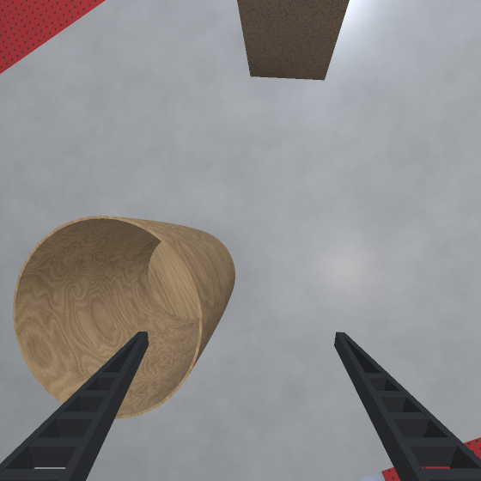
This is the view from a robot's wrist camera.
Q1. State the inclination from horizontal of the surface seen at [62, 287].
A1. 89 deg.

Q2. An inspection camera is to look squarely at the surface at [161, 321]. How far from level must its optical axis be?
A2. 4 deg.

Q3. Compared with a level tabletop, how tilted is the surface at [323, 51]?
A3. 90 deg.

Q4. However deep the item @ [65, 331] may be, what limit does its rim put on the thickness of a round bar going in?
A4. 12.6 centimeters.

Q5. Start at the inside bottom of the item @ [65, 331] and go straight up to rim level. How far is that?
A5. 17.0 centimeters.

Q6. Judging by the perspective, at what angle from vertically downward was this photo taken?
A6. 8 deg.

